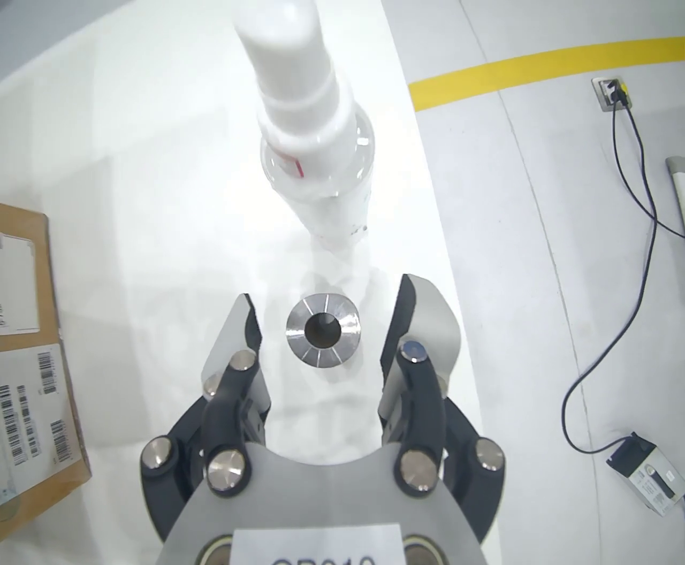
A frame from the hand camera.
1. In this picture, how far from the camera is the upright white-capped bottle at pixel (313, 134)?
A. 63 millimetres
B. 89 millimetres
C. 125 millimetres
A
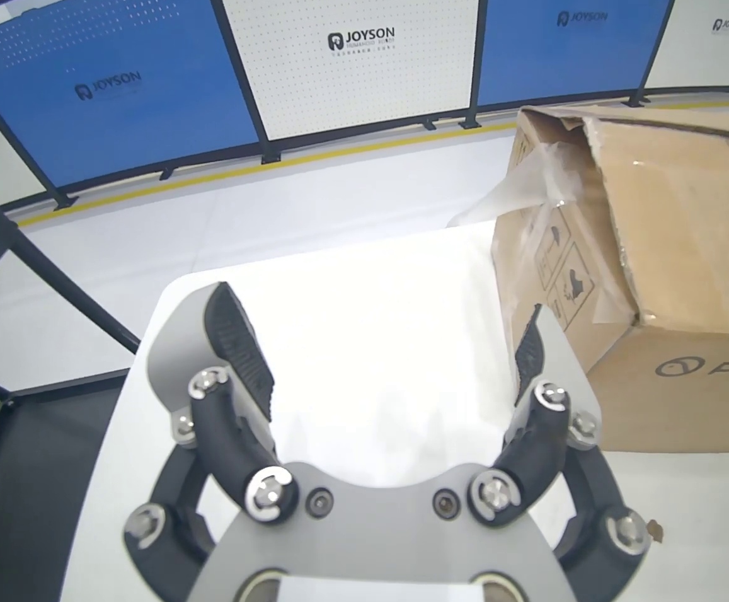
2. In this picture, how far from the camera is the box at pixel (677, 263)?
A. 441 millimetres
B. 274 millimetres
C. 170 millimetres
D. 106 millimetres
D
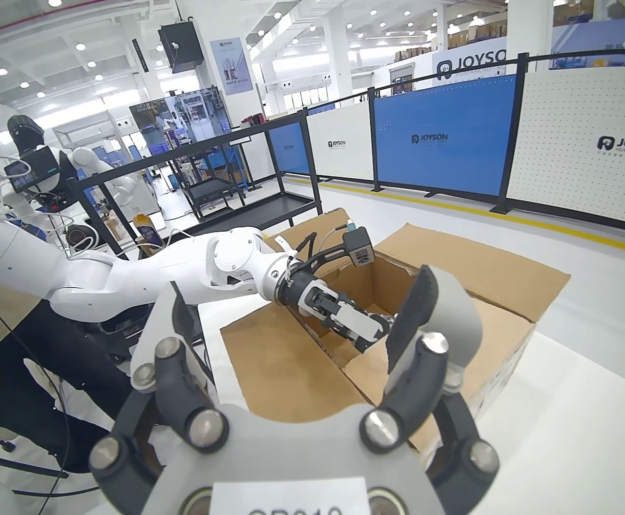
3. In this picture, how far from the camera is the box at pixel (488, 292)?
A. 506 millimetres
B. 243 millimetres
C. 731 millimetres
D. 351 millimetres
D
